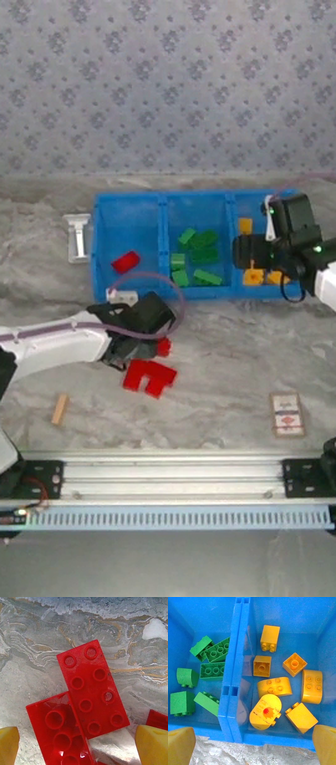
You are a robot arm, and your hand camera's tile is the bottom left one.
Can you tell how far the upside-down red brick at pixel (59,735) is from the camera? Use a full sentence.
In this image, the depth of the upside-down red brick at pixel (59,735) is roughly 0.102 meters.
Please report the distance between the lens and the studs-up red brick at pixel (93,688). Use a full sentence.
The depth at the studs-up red brick at pixel (93,688) is 0.102 meters.
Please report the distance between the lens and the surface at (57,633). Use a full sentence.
Seen from the camera, the surface at (57,633) lies at a depth of 0.121 meters.
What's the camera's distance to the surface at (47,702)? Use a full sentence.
From the lens, the surface at (47,702) is about 0.101 meters away.
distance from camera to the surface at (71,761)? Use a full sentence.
In this image, the depth of the surface at (71,761) is roughly 0.102 meters.
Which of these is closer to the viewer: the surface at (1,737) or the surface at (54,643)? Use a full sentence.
Out of the surface at (1,737) and the surface at (54,643), closest to the camera is the surface at (1,737).
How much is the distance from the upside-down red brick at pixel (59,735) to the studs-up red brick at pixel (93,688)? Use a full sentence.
A straight line from the upside-down red brick at pixel (59,735) to the studs-up red brick at pixel (93,688) would be 0.040 meters long.
